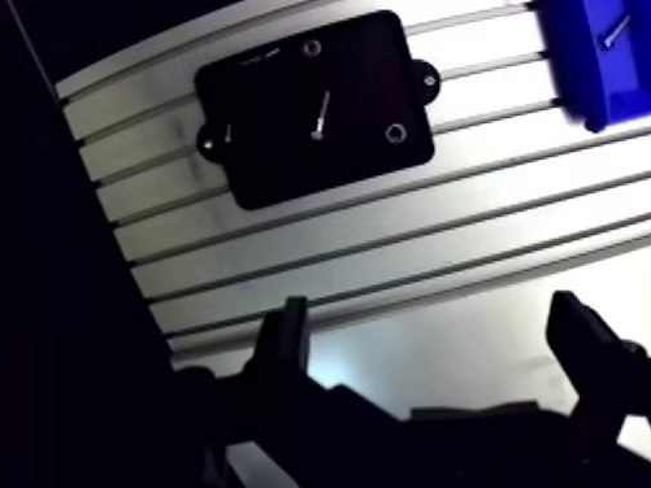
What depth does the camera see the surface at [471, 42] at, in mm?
430
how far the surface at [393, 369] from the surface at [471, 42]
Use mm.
369
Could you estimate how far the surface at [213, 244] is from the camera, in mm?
533
